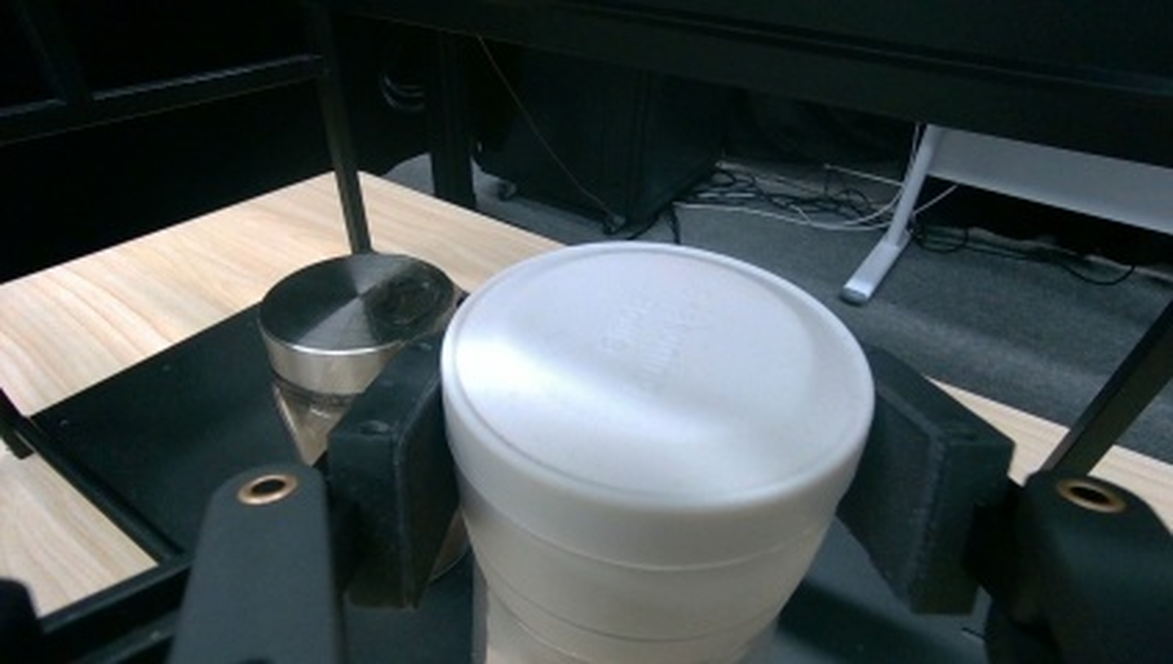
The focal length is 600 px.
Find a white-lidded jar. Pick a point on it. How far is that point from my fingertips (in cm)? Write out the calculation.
Where the fingertips would meet: at (633, 367), depth ≈ 11.2 cm
White-lidded jar: at (657, 416), depth ≈ 7.1 cm
Ahead = object depth - fingertip depth = 7.1 - 11.2 = -4.1 cm
Right of the fingertips ≈ 0.0 cm
Down from the fingertips ≈ 0.3 cm
Straight-line distance = sqrt(ahead^2 + right^2 + down^2) = sqrt((-4.1)^2 + 0.0^2 + 0.3^2) = 4.1 cm
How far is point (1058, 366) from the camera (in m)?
1.618
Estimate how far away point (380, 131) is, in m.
1.580
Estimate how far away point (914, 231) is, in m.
2.231
